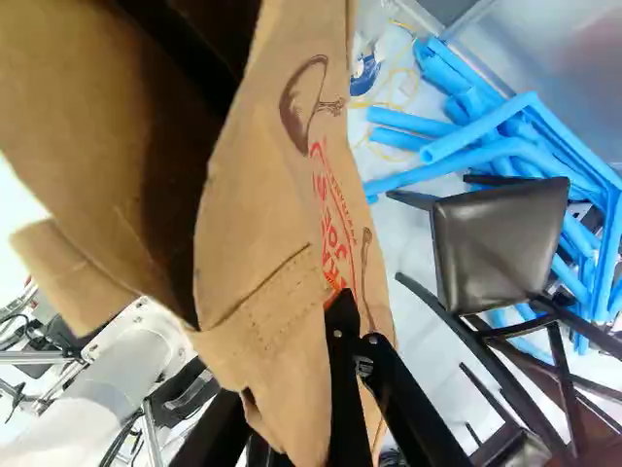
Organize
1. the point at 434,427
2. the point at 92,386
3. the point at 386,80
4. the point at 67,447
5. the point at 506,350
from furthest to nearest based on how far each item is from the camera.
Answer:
the point at 386,80 > the point at 506,350 > the point at 92,386 > the point at 67,447 > the point at 434,427

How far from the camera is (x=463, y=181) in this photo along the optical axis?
1.084 m

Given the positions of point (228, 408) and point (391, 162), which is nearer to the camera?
point (228, 408)

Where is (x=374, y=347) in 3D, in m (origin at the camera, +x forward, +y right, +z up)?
(0.120, 0.028, -0.055)

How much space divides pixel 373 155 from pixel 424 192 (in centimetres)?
29.8

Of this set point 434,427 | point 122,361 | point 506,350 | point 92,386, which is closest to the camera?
point 434,427

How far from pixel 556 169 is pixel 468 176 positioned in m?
0.297

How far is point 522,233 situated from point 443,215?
0.265 metres

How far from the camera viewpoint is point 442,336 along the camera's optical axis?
1331 millimetres

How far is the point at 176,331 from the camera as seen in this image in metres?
0.527

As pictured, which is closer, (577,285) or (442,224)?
(442,224)

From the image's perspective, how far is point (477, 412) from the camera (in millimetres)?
1556

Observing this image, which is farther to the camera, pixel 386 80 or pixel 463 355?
pixel 463 355

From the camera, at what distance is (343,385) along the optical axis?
0.101 metres

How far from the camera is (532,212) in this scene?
0.674 metres

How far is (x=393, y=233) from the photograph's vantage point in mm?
1121

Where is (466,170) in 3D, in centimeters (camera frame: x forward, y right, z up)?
(105.9, 67.5, 33.0)

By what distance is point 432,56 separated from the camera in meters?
0.831

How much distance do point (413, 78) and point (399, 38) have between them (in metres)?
0.149

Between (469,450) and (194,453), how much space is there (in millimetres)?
2396

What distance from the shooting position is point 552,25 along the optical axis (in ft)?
1.900

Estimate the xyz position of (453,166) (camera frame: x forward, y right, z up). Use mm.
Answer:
(858, 496, 281)

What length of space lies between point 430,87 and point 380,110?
244mm
